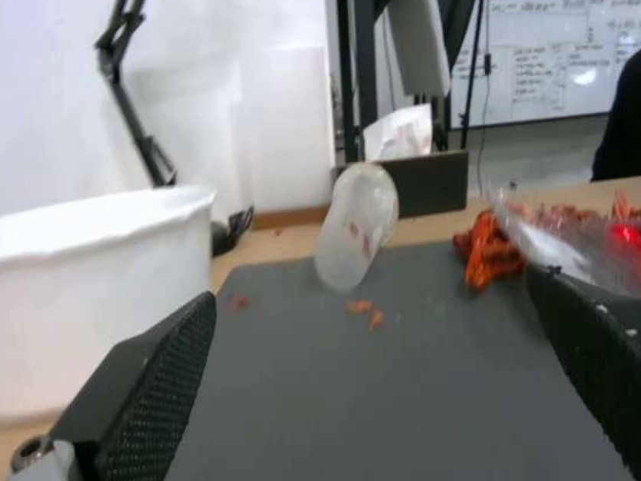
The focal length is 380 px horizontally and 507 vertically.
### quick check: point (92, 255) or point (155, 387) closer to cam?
point (155, 387)

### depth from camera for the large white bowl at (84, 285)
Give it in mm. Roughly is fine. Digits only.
258

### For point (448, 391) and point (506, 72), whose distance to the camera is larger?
point (506, 72)

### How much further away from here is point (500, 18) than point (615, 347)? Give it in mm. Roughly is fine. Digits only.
2245

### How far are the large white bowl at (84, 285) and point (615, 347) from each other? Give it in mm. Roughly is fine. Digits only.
288

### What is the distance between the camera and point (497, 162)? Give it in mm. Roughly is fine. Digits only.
2616

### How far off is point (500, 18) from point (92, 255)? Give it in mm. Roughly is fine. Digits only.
2655

